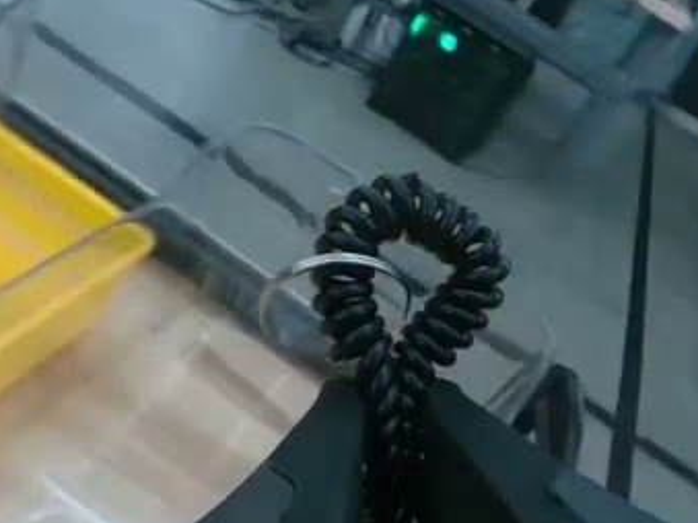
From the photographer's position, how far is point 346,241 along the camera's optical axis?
0.369 feet

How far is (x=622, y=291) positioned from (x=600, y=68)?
0.951m

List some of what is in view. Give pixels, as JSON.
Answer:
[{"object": "black spring keychain", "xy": [408, 266]}]

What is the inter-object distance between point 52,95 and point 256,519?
1.972 metres

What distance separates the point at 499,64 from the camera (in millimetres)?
2434

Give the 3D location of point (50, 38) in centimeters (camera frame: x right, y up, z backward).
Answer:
(-89.0, 66.3, -198.2)

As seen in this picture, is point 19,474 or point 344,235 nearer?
point 344,235

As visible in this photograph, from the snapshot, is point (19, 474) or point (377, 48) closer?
point (19, 474)

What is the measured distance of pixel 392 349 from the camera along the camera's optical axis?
0.111 meters

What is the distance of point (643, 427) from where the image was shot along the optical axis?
5.290 feet

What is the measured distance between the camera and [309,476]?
0.071m

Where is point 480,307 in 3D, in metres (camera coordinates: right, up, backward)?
(0.022, -0.008, -0.111)

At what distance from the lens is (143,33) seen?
2.266 metres

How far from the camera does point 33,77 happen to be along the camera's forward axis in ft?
5.968

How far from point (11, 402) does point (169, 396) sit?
0.066 metres

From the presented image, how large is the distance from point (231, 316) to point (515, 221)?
6.170 ft

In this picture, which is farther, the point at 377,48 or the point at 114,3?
the point at 377,48

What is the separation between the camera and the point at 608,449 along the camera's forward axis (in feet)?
4.884
